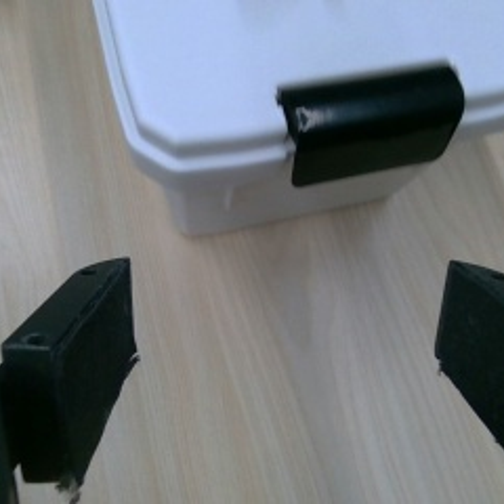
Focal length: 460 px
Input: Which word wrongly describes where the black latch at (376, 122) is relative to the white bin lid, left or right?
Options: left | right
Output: left
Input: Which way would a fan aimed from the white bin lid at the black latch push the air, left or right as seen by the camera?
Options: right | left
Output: right
